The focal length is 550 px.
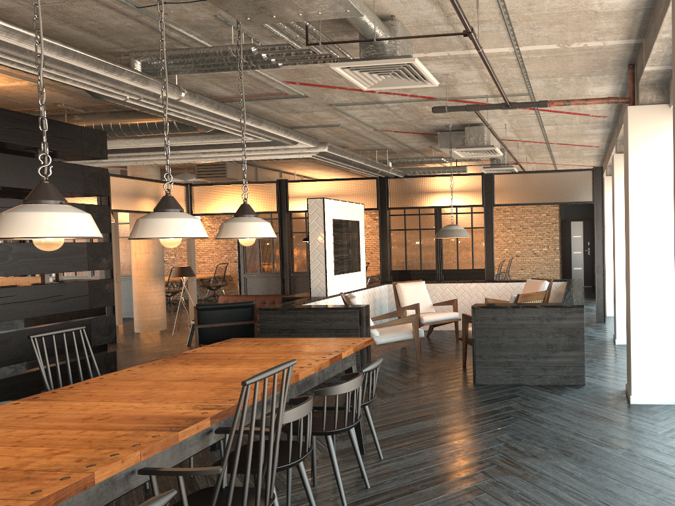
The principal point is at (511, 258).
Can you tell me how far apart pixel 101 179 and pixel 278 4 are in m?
3.98

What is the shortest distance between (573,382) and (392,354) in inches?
113

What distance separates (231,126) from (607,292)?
7.06 m

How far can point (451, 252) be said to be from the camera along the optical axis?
11.1 metres

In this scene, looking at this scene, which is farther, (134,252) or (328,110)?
(134,252)

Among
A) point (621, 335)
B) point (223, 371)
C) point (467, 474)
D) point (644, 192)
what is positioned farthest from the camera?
point (621, 335)

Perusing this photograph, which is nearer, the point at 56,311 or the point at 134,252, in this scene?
the point at 56,311

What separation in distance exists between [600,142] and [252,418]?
26.1 ft

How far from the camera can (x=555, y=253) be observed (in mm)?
14547

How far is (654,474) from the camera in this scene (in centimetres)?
348

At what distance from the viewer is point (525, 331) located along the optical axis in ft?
18.6

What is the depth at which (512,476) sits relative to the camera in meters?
3.50

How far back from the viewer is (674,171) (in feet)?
8.37

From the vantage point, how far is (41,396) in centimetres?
271

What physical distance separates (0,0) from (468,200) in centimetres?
695

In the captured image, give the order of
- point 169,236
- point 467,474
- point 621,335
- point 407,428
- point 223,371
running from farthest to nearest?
point 621,335 → point 407,428 → point 467,474 → point 223,371 → point 169,236

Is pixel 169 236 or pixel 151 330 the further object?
pixel 151 330

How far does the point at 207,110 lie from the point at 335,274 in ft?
9.88

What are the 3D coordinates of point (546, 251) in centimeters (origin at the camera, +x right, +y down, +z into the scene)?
(94, -19, 1457)

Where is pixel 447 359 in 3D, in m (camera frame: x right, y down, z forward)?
(-0.82, 1.29, 7.00)

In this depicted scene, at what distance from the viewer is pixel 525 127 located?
7794 mm

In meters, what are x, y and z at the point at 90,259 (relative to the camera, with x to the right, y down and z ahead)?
(-4.26, 0.01, 5.55)

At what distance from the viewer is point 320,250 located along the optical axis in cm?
714
